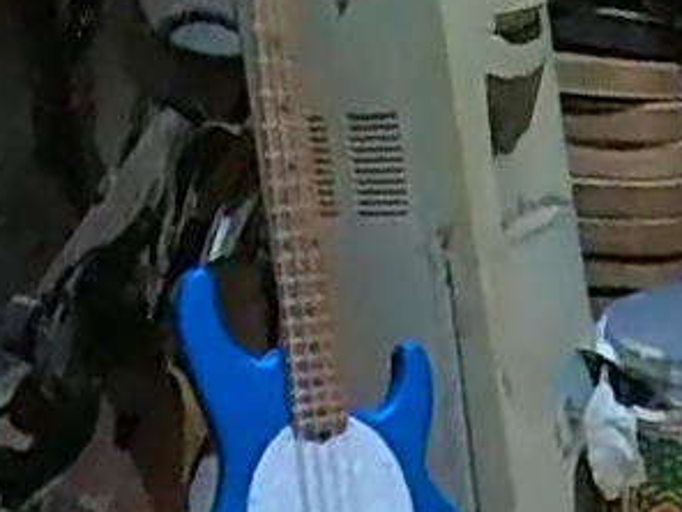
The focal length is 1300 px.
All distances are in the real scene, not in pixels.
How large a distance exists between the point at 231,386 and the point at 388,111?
1.112 ft

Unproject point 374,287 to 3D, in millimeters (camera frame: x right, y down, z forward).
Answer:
(39, 35, 1487)

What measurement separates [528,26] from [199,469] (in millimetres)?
714

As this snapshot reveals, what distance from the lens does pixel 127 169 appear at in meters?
2.25

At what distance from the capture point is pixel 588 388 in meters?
1.59

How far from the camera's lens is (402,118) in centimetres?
143.0

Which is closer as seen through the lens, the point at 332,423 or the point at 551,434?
the point at 332,423

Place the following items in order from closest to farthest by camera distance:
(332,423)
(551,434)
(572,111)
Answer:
(332,423)
(551,434)
(572,111)

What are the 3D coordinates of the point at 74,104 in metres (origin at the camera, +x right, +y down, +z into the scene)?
(-0.446, -0.257, 2.275)

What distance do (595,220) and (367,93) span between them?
545 mm

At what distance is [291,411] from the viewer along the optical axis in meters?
1.38

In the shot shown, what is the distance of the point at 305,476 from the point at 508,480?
276 millimetres

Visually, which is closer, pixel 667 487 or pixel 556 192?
pixel 667 487

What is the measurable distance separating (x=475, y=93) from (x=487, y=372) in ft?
1.05

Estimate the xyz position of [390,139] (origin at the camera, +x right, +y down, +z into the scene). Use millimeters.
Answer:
(55, -129, 1441)

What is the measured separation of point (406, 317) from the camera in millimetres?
1486

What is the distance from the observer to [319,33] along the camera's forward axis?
4.533ft

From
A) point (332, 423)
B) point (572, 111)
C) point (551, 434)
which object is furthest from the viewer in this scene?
point (572, 111)

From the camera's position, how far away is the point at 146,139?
2188 mm

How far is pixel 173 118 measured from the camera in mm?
2169

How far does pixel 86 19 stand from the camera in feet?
7.22

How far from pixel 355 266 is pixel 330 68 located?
0.23 metres
